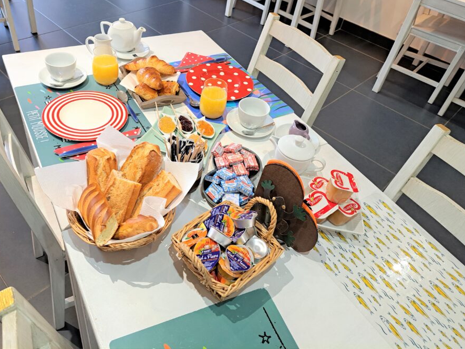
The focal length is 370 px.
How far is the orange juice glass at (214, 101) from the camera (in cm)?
104.9
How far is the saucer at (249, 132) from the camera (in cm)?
105.0
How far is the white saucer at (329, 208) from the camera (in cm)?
85.8
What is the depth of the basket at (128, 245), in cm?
74.3
